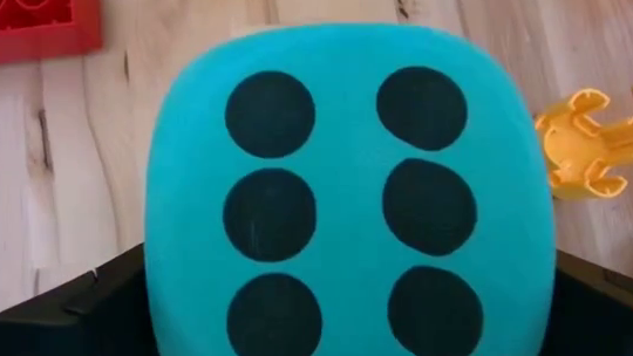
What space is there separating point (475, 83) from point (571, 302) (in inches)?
1.73

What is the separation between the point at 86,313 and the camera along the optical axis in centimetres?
5.7

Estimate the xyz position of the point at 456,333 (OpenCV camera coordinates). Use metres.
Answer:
(0.023, 0.025, 0.063)

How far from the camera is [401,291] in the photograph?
2.48 inches

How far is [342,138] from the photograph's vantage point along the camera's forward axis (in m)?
0.066

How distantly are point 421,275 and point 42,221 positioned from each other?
0.471 feet

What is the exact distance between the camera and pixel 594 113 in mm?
155

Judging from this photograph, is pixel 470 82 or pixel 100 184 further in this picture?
pixel 100 184

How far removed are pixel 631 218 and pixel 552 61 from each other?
0.069m

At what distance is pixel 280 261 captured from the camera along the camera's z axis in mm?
63

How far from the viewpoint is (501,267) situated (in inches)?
2.54

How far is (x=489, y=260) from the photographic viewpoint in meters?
0.065

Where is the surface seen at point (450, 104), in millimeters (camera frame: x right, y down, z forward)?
(24, -13, 67)

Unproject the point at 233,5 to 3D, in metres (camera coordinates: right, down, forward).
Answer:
(-0.034, -0.071, 0.154)

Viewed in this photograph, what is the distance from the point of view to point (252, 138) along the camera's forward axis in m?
0.065

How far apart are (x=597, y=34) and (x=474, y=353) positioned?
16.0 cm

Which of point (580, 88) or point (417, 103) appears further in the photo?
point (580, 88)

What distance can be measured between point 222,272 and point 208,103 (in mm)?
29

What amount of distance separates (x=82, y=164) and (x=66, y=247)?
3.2 centimetres

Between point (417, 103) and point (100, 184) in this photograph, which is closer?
point (417, 103)

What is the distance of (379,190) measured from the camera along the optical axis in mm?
65
